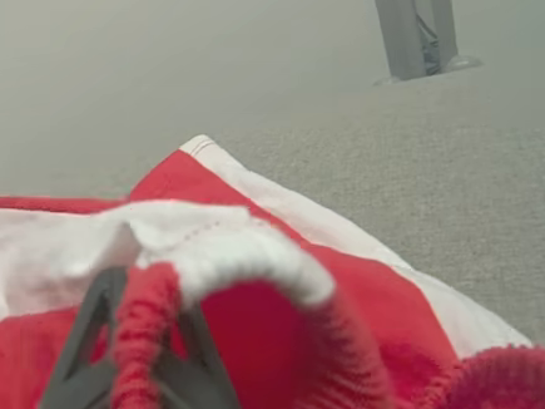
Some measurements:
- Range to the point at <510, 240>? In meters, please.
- about 0.243 m
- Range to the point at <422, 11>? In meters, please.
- about 0.669 m
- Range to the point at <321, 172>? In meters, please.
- about 0.324 m
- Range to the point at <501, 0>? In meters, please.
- about 0.653 m
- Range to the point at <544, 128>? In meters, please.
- about 0.304 m
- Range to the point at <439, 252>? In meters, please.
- about 0.246 m
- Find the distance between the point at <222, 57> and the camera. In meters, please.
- about 0.709 m
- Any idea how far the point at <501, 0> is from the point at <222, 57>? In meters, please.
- about 0.277 m
